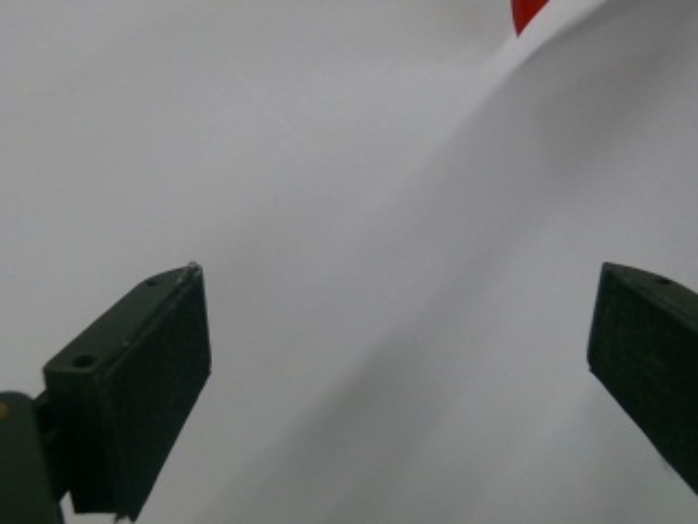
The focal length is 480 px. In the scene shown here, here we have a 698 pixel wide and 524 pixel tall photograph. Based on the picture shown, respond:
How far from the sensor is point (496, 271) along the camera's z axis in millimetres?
161

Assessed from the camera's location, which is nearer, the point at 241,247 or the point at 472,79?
the point at 241,247

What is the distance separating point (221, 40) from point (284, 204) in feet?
0.391

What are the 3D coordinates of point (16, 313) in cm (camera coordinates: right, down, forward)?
(-12.8, 2.0, 18.1)

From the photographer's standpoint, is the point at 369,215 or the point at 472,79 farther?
the point at 472,79

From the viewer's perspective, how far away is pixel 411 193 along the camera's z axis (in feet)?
0.597

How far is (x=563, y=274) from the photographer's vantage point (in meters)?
0.157

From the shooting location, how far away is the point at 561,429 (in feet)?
0.439

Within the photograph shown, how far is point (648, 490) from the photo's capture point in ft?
0.405

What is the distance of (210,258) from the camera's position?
0.593ft

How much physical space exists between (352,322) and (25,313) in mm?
127

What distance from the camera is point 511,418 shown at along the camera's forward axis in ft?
0.450

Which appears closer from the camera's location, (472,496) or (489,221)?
(472,496)

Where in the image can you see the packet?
(526,9)

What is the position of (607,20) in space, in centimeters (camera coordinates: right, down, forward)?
(11.6, -10.8, 21.1)

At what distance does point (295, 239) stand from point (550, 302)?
92mm

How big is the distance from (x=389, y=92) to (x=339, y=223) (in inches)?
2.82

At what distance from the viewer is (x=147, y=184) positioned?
20.4cm
